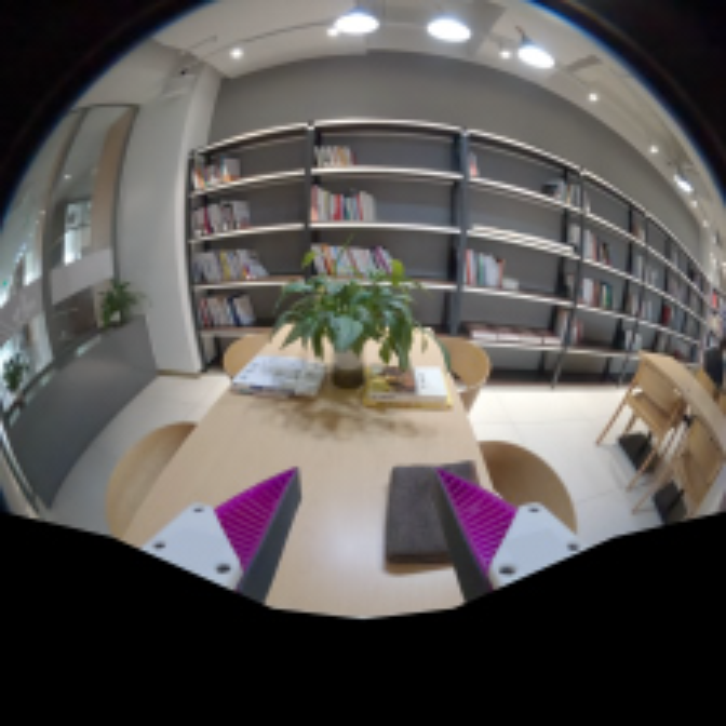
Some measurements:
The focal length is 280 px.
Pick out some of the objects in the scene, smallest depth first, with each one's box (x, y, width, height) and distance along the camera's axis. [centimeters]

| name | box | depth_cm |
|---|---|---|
| dark gray folded cloth | [386, 460, 94, 104] | 36.6 |
| wooden chair | [480, 441, 97, 91] | 58.3 |
| green potted plant | [272, 259, 175, 130] | 59.4 |
| book | [363, 363, 88, 45] | 73.8 |
| book | [230, 357, 97, 42] | 78.3 |
| wooden chair | [224, 334, 45, 45] | 105.0 |
| wooden chair | [438, 337, 55, 75] | 113.7 |
| black metal bookshelf | [185, 120, 525, 266] | 164.1 |

